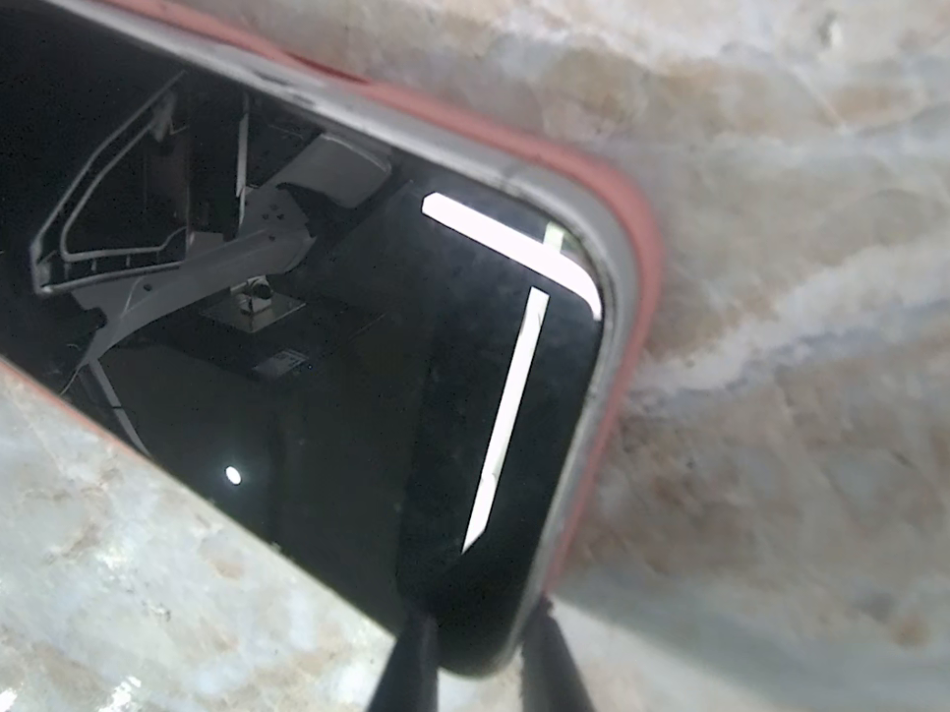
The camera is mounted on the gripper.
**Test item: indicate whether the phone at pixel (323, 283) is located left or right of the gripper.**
left

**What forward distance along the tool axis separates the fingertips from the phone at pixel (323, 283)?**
~0.016m

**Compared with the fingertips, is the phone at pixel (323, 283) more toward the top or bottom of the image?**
top

